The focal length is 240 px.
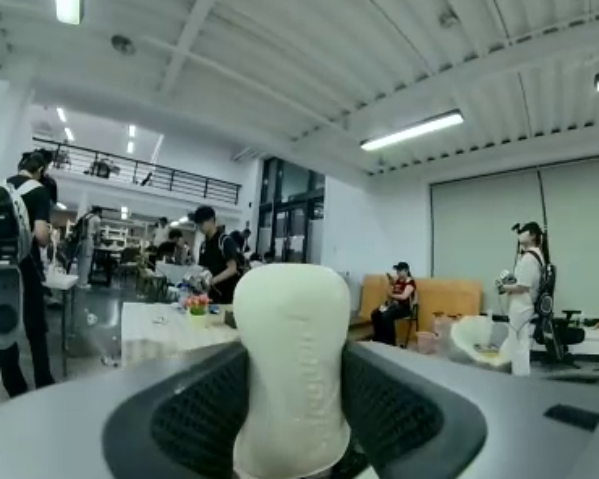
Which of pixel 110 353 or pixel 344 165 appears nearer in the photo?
pixel 110 353

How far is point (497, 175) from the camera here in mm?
3295

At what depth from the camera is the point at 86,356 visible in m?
1.848

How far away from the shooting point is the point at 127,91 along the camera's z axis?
2.001m

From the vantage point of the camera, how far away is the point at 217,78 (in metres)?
2.190

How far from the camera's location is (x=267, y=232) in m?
5.618

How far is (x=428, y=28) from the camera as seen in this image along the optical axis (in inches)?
56.03

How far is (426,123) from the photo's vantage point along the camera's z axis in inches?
89.16

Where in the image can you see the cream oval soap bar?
(293, 332)

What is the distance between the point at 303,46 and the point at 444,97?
5.399ft

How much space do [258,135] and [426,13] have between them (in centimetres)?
237.8

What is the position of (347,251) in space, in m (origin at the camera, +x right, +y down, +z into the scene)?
(0.979, 0.253, 5.006)

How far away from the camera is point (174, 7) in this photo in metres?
1.276

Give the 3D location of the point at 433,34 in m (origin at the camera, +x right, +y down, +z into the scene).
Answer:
(1.100, -1.635, 1.478)

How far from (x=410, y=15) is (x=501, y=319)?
12.896 feet

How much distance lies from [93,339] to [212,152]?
4.158m

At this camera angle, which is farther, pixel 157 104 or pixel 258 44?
pixel 157 104

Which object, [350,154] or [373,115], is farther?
[350,154]
